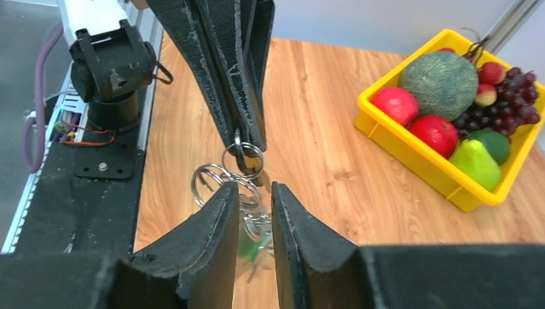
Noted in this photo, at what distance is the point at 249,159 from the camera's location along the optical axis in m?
0.153

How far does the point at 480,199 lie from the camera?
0.503m

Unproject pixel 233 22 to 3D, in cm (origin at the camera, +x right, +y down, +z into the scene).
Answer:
(-1.4, -4.7, 12.7)

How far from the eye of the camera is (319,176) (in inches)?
20.74

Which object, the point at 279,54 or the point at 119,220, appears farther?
the point at 279,54

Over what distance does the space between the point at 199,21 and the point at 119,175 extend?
1.186 ft

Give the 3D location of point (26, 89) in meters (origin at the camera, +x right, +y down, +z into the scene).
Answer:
(-0.351, -0.092, 0.491)

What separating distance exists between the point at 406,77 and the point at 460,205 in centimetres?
21.9

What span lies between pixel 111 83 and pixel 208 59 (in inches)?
11.50

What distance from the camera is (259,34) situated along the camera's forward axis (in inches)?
6.67

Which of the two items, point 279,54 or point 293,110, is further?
point 279,54

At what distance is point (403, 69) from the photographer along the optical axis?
2.035ft

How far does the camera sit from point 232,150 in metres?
0.150

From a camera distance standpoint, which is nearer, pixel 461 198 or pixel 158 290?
pixel 158 290

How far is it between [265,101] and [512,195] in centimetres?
43.3

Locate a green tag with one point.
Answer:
(252,240)

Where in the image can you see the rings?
(242, 156)

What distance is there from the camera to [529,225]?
0.569 meters

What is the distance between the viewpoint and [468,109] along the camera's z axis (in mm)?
636
